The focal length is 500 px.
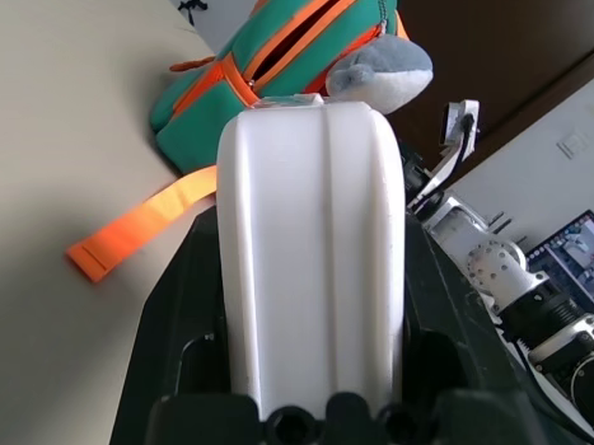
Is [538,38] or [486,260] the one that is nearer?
[486,260]

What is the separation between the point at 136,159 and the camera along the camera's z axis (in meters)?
0.424

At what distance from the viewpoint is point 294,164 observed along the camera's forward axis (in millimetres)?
81

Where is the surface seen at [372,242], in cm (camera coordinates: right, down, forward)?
(1.2, 0.3, 8.2)

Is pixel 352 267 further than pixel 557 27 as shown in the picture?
No

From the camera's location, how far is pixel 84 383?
0.810 ft

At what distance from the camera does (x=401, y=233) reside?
0.084 m

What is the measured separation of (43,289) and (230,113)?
0.227 meters

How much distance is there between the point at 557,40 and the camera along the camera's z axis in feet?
7.197

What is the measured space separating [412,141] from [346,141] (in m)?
2.470

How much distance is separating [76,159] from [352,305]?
0.324m

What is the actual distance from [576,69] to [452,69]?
0.511m

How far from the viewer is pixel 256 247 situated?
0.081m

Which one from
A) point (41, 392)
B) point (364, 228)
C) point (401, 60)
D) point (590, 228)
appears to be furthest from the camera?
point (590, 228)

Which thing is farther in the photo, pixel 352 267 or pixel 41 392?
pixel 41 392

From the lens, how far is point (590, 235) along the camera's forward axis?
2059 millimetres

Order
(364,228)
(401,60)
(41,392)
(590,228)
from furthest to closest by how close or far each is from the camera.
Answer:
(590,228) → (401,60) → (41,392) → (364,228)

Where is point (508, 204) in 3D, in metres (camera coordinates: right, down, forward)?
(0.988, -0.089, 2.421)

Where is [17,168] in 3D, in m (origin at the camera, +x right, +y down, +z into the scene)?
(-0.171, -0.033, 0.296)

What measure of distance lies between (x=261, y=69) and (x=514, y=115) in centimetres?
217.6

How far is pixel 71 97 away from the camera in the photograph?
398 mm

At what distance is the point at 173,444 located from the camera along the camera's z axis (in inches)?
2.43

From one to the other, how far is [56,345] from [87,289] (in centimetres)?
4.6
